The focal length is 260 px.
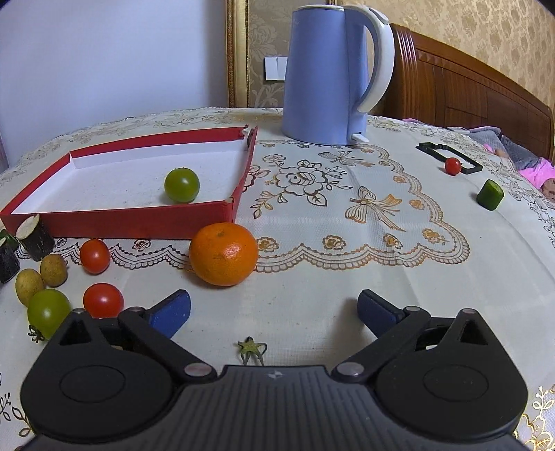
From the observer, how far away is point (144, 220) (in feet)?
0.606

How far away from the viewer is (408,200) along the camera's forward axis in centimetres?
25.3

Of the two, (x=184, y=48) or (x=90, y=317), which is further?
(x=184, y=48)

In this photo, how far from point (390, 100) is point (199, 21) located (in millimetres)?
794

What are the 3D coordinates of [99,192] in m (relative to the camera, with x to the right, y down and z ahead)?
(-0.216, -0.047, 0.266)

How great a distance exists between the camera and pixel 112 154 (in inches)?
12.92

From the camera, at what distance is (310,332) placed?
0.450ft

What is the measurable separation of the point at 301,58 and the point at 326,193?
0.757 ft

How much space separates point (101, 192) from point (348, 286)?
0.954 ft

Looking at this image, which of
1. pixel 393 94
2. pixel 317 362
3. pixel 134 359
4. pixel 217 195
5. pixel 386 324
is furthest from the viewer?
pixel 393 94

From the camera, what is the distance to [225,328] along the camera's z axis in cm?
14.0

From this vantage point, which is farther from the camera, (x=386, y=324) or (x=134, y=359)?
(x=386, y=324)

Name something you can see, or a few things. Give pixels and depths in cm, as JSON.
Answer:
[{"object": "red tray", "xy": [138, 218], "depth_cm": 18.3}, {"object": "blue kettle", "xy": [326, 73], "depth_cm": 32.1}, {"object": "orange", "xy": [223, 254], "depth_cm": 15.0}, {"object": "bench", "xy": [347, 243], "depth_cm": 19.9}, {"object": "green tomato", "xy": [181, 185], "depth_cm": 22.4}, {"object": "stray red tomato", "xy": [452, 166], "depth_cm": 31.1}]

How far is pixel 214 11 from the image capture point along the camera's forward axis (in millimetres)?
670

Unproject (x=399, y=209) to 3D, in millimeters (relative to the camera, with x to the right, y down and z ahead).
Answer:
(125, -21, 238)

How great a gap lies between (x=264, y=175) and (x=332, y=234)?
12.2cm

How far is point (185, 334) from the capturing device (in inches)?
5.30

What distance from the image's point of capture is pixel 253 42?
705 millimetres
